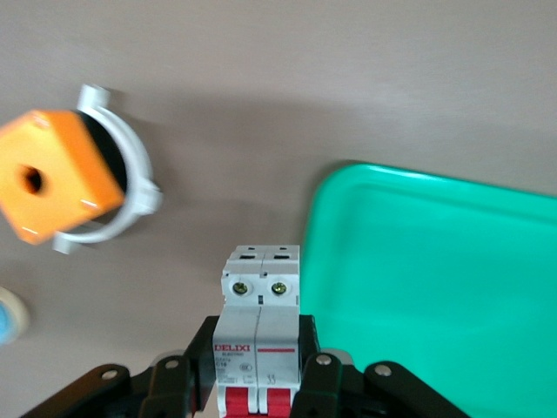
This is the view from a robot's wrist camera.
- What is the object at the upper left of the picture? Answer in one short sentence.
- It is an orange block-shaped part with a dark hole in it, attached to a pale ring with tabs.
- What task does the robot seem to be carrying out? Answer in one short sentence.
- It seems to be picking up or placing a circuit breaker near a green tray.
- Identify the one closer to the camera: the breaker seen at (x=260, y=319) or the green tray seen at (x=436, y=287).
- The breaker
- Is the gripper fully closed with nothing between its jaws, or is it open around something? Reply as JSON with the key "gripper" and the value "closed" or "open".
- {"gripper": "open"}
